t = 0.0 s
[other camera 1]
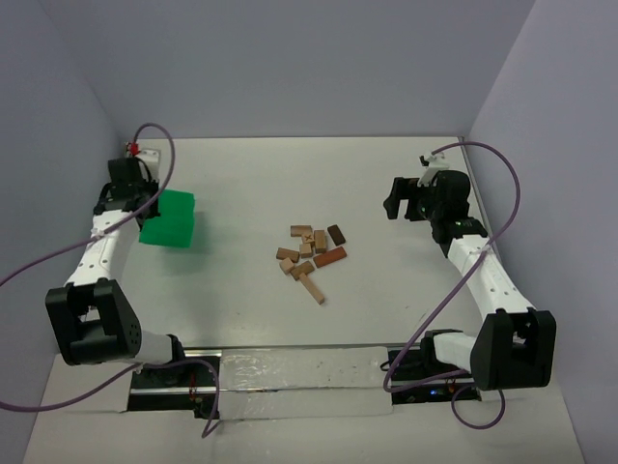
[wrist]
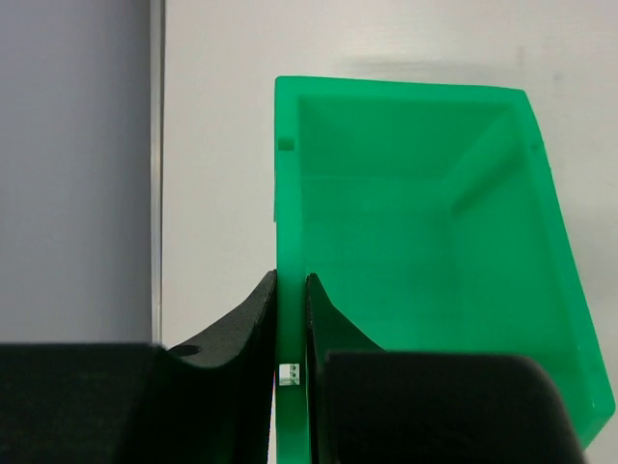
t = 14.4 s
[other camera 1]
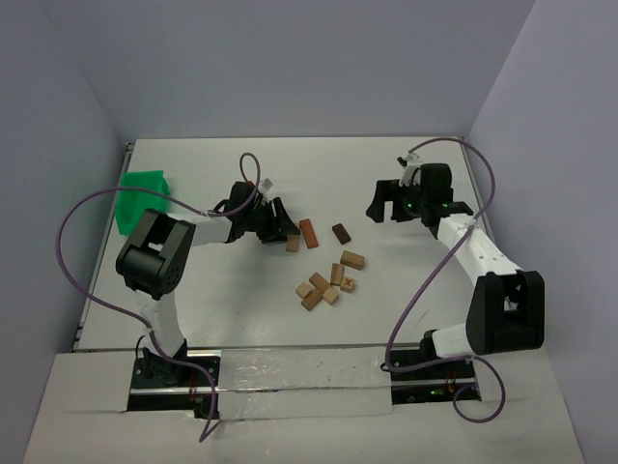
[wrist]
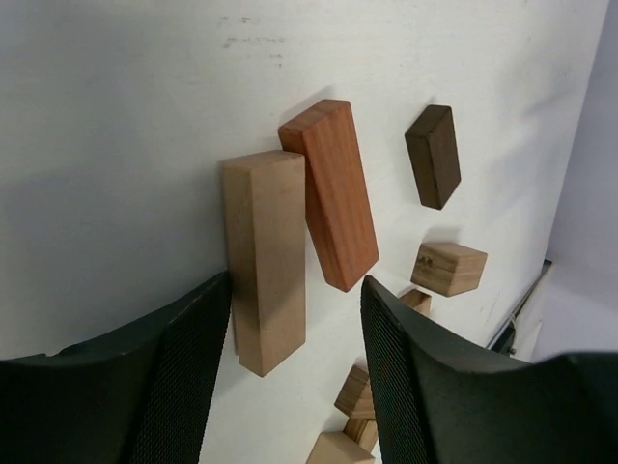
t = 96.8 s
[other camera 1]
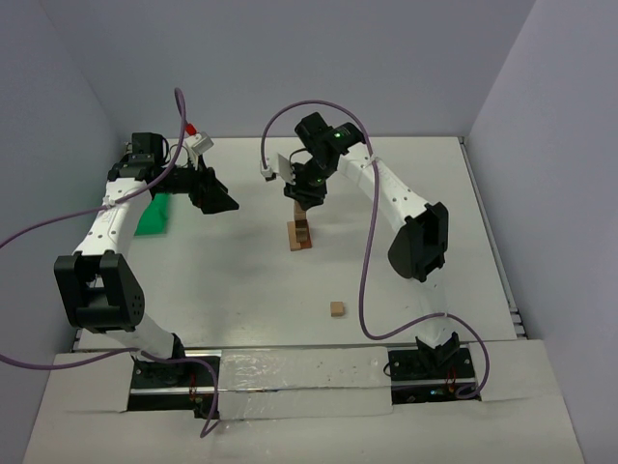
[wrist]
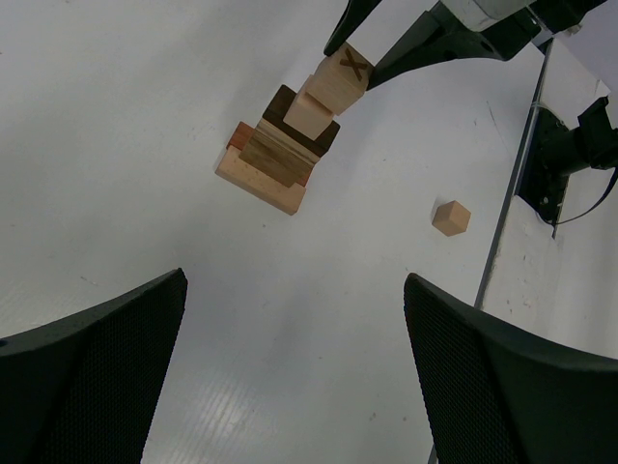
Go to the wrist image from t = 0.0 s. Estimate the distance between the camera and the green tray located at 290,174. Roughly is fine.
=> About 15 cm.
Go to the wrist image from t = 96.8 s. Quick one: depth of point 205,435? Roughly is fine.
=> About 32 cm.
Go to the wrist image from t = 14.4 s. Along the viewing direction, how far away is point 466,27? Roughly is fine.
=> About 23 cm.
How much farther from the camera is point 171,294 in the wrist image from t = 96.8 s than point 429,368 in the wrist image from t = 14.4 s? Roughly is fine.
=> 7 cm.
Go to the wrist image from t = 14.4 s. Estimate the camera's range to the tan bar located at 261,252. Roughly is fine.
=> About 14 cm.
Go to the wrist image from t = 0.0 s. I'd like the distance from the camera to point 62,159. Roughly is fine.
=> About 29 cm.
